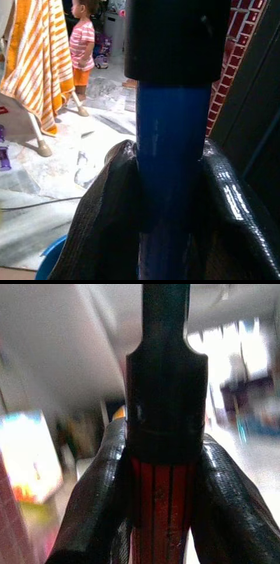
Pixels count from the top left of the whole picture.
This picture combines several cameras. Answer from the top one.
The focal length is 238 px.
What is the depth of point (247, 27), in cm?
41.1
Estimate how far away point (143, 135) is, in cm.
6.5
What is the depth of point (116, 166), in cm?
6.9
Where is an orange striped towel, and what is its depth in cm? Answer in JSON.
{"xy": [35, 59], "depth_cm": 114.9}
